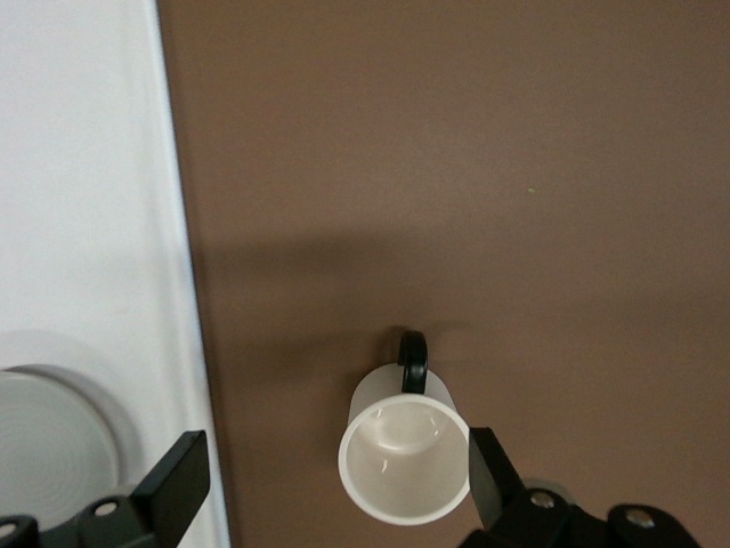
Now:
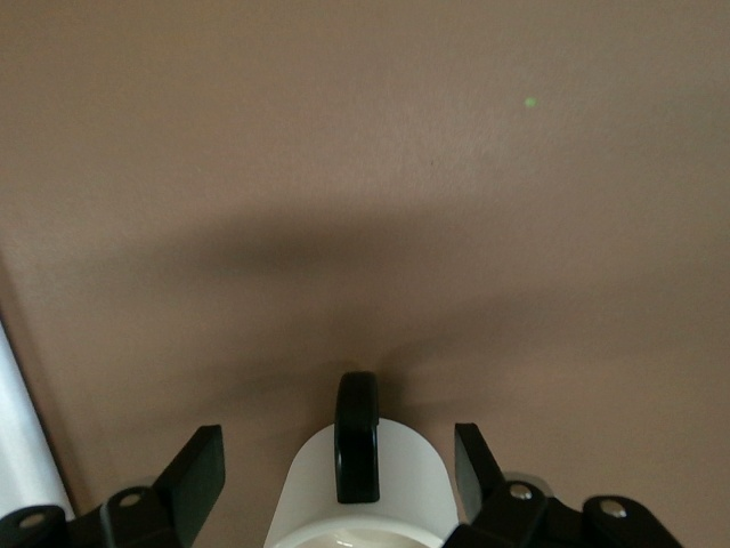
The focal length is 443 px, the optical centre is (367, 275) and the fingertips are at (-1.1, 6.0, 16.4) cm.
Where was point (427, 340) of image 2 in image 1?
[452, 321]
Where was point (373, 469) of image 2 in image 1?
[424, 381]
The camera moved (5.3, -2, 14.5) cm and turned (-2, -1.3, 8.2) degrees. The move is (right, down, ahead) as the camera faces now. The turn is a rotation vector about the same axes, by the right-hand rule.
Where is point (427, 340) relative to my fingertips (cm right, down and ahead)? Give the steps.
Match in image 1: (452, 321)
Lens distortion: small
Without the rotation = (452, 321) rotated by (2, 1.3, -8.2) degrees = (467, 292)
Parallax in y = 292 - 340 = -48 px
Pixels from centre = 292 - 275 = 17 px
Depth = (focal length * move down - pixels from centre * move ahead) / parallax = (443 * (-2) - 17 * 14.5) / (-48) = (-886 - 246.5) / (-48) = -1132.5 / (-48) = 23.6 cm
Right of the camera = (x - centre x) * depth / focal length = (427 - 367) * 23.6 / 443 = 3.2 cm
Down from the camera = (y - centre y) * depth / focal length = (340 - 275) * 23.6 / 443 = 3.5 cm
Offset = (right, down, depth) - fingertips = (3.2, 3.5, 23.6) - (-1.1, 6.0, 16.4) = (4.3, -2.5, 7.2) cm
Is that point where the fingertips would close? no
